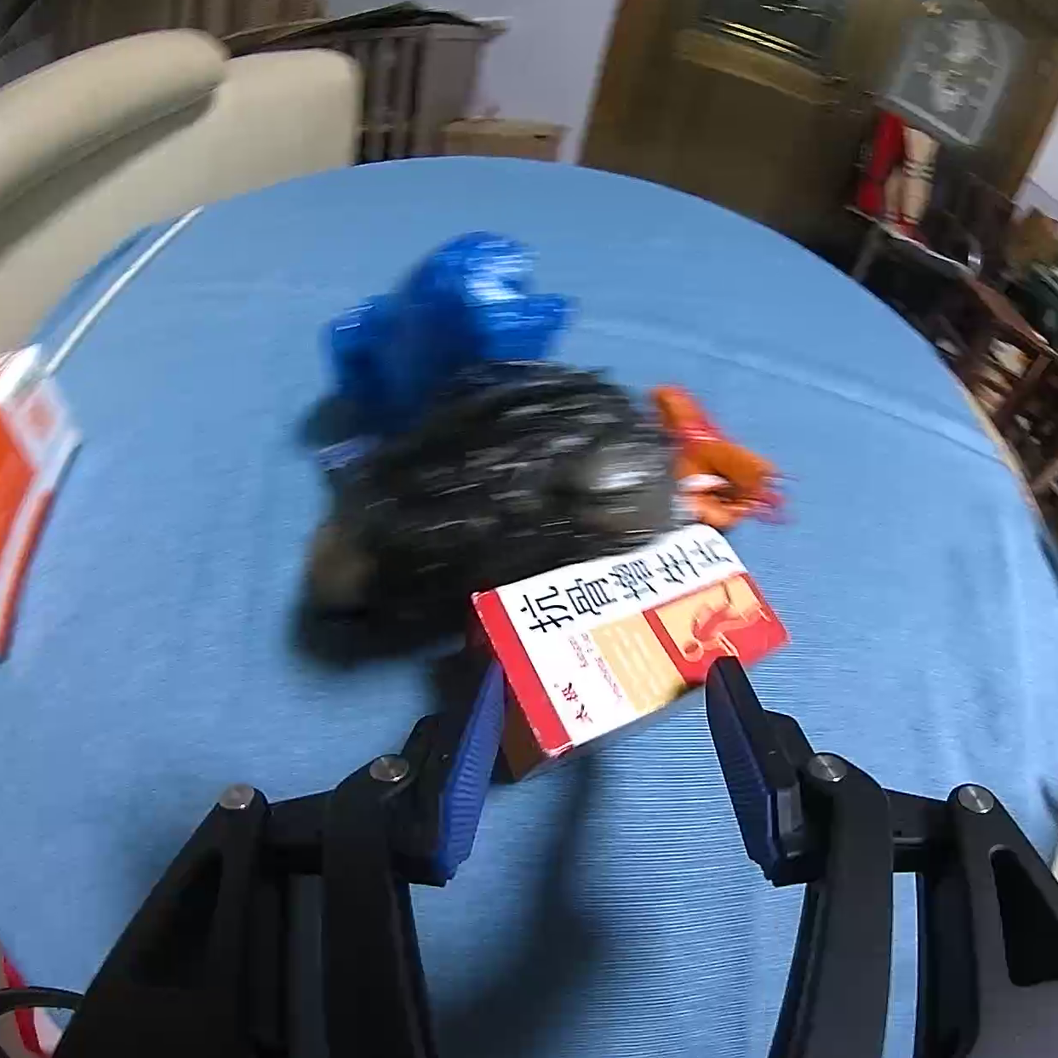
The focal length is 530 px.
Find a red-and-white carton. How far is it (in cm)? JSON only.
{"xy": [631, 633], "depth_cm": 13.0}
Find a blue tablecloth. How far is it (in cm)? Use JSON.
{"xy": [673, 860], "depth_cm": 14.8}
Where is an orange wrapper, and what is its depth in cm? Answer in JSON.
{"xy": [717, 463], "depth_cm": 23.3}
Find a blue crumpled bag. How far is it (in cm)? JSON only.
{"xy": [440, 327], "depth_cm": 17.8}
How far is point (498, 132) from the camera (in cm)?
161.7
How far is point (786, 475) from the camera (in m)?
0.272
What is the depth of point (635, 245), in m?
0.427
